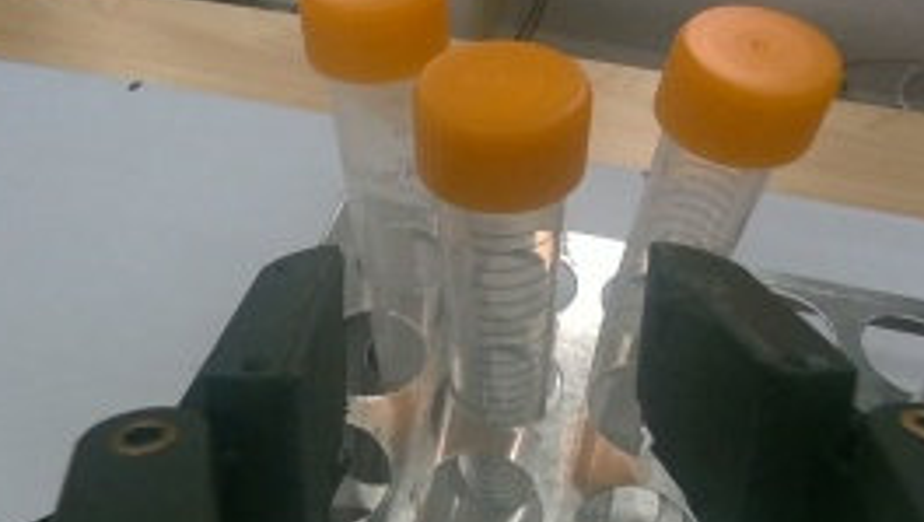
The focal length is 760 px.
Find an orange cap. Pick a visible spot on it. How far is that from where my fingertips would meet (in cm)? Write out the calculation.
Where the fingertips would meet: pixel (500, 359), depth ≈ 11.2 cm
Orange cap: pixel (754, 71), depth ≈ 9.0 cm
Ahead = object depth - fingertip depth = 9.0 - 11.2 = -2.2 cm
Right of the fingertips ≈ 2.9 cm
Down from the fingertips ≈ -3.6 cm
Total distance = √(ahead² + right² + down²) = √((-2.2)² + 2.9² + (-3.6)²) = 5.1 cm
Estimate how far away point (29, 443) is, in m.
0.20
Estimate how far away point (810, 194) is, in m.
0.30
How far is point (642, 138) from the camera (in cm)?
31.8
